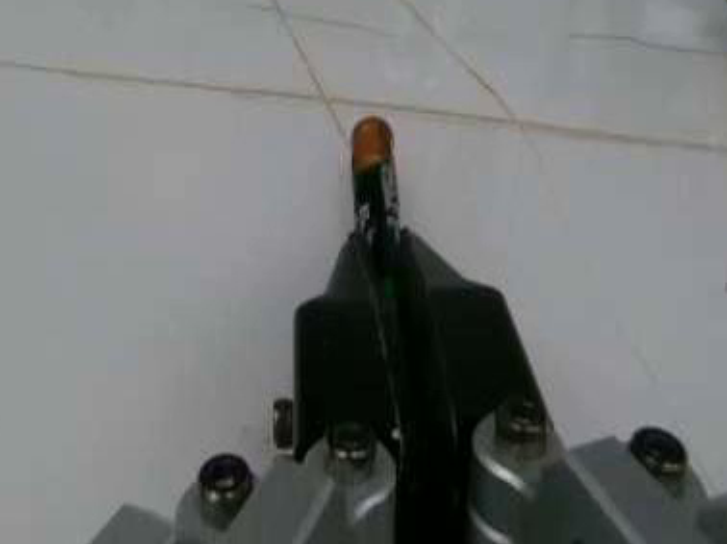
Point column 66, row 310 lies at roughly 12.7 centimetres from the camera.
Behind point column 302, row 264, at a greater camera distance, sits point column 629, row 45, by 5.0 centimetres.
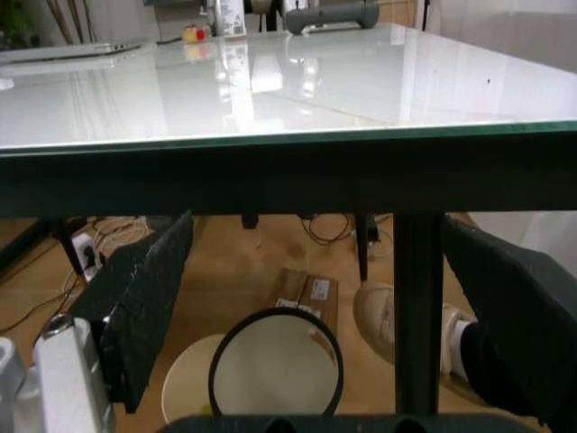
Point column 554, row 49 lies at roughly 92.9 centimetres from the camera.
